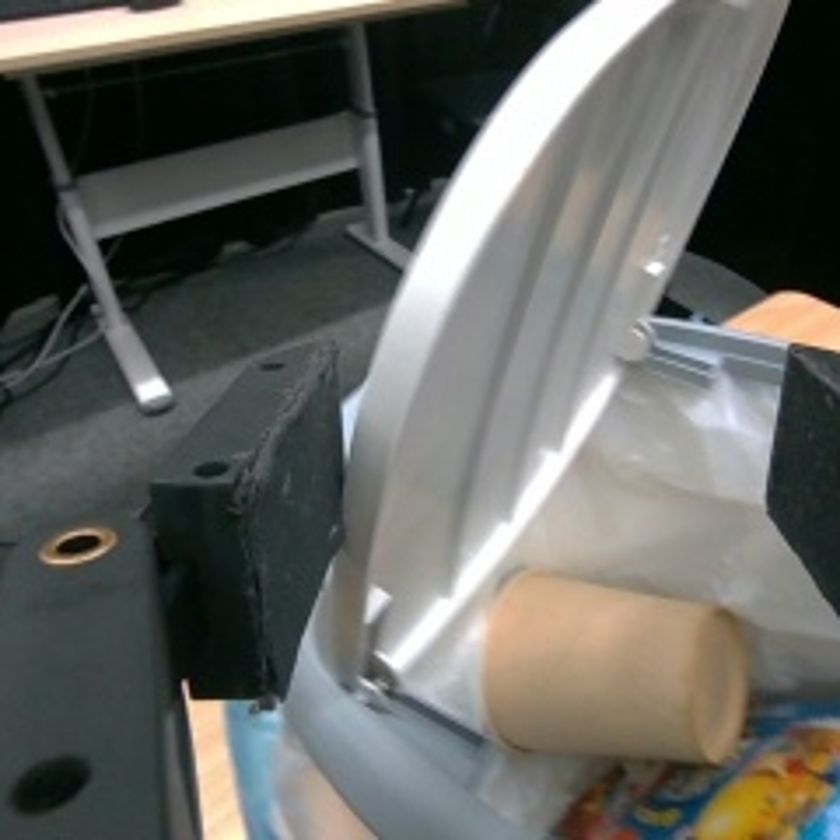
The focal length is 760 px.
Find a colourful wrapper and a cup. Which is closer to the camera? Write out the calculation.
Colourful wrapper: at (817, 778), depth ≈ 21.9 cm
Cup: at (617, 666), depth ≈ 26.5 cm
Compare the depths: 21.9 < 26.5
Closer: colourful wrapper
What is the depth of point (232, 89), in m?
1.939
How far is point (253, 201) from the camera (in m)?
2.170
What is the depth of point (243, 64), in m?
1.928
